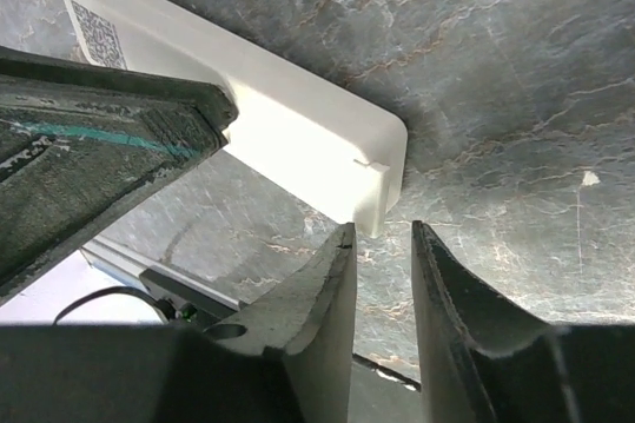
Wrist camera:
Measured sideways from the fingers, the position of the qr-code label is four inches left.
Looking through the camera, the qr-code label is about seven inches away.
